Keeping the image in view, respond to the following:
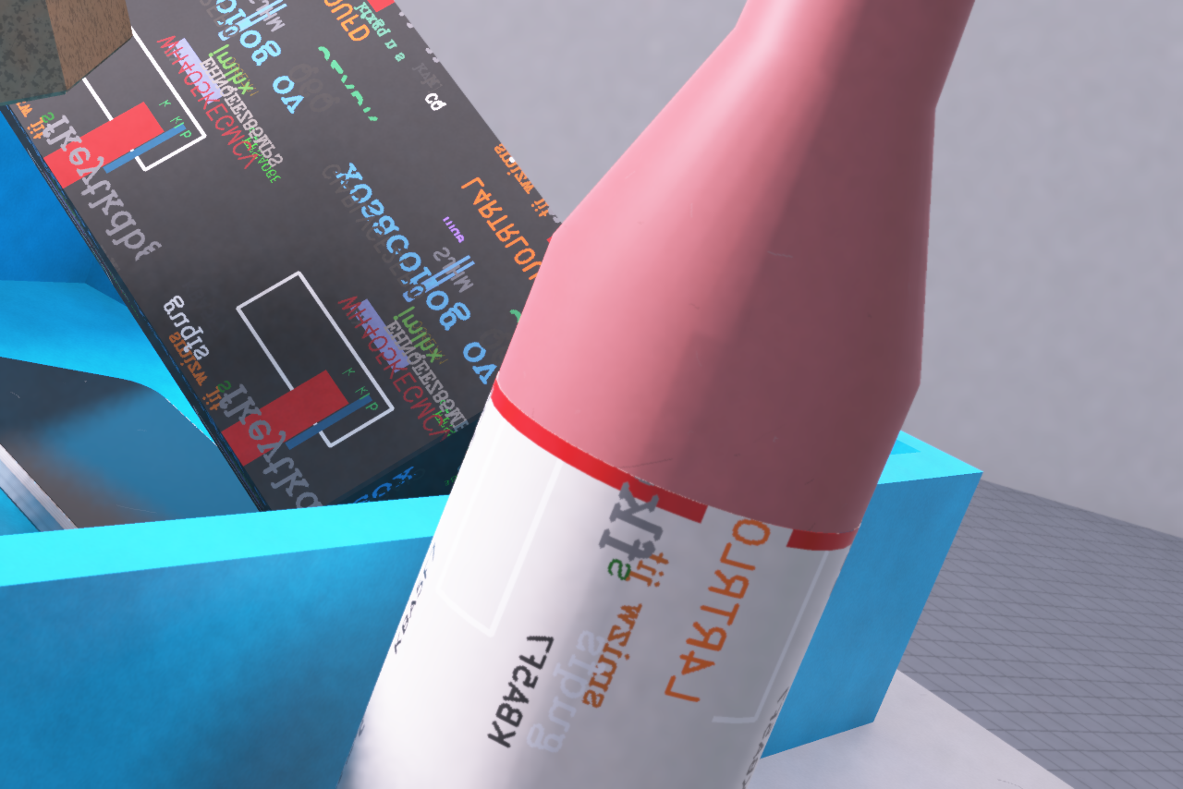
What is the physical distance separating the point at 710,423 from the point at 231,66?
282 mm

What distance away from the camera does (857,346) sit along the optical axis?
37.1 cm

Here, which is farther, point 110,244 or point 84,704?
point 110,244

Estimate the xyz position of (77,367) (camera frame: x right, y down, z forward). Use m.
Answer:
(-0.143, -0.008, 0.724)

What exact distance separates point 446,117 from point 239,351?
75 millimetres

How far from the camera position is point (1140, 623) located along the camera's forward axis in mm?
3939

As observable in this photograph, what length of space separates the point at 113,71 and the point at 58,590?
27.9cm

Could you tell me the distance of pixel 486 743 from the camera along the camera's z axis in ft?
1.252

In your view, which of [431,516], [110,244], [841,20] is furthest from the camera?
[110,244]

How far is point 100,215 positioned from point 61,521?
7.3cm

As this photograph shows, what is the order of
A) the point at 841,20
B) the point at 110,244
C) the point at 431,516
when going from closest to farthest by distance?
the point at 841,20 < the point at 431,516 < the point at 110,244

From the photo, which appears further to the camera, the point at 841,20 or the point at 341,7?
the point at 341,7

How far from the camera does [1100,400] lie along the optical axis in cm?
455.0

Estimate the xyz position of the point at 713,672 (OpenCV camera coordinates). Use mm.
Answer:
(18, 40, 379)

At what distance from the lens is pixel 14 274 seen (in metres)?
0.784

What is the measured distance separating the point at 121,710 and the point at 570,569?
0.072 metres

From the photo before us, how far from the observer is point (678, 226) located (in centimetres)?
37.0

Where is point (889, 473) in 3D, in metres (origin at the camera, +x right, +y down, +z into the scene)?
(0.073, 0.019, 0.640)

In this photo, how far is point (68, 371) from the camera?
0.687 meters

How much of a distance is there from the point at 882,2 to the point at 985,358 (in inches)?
162.25

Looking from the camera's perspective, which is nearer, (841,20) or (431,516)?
(841,20)

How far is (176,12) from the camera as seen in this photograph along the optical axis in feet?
2.051

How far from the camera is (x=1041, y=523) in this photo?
14.313 ft
